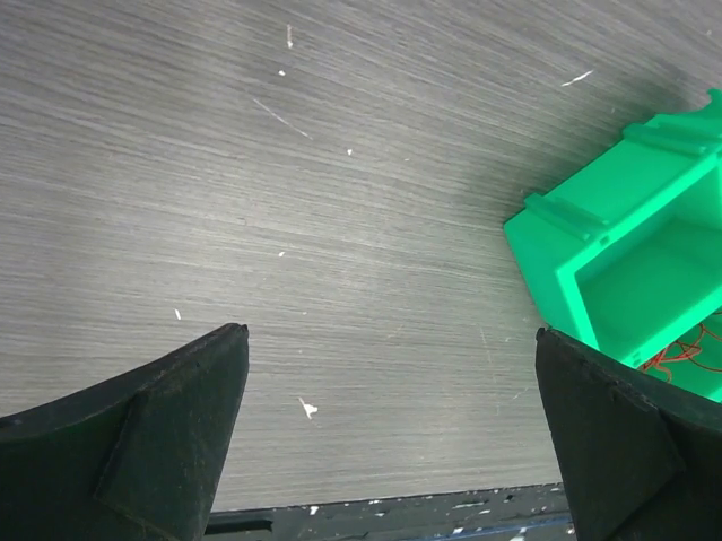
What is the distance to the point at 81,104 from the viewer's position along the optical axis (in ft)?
0.771

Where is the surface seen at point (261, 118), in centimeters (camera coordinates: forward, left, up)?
(26.2, 5.2, 8.0)

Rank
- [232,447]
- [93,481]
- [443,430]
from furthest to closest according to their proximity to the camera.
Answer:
[443,430] > [232,447] > [93,481]

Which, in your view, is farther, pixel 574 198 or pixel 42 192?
pixel 574 198

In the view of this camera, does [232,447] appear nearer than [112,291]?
No

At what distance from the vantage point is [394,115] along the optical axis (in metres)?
0.282

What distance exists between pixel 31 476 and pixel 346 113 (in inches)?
9.48

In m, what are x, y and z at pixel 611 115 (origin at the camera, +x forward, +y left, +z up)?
(0.330, -0.177, 0.109)

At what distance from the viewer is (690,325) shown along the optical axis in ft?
1.101

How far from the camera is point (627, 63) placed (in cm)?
31.4

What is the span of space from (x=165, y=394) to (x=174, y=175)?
18.8 cm

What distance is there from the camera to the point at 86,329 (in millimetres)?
283

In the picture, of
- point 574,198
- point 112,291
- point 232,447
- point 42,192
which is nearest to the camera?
point 42,192

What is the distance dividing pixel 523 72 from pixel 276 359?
24.4 centimetres

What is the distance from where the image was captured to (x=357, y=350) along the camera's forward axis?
0.351 m

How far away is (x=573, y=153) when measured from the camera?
334 millimetres

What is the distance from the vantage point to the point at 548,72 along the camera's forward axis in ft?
0.985

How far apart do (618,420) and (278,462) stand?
331 mm

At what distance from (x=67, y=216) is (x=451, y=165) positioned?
21.5 cm

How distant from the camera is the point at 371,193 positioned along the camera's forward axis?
0.300m

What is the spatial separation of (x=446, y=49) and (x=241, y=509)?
1.185 feet

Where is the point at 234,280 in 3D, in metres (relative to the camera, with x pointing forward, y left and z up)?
(0.298, 0.075, -0.006)
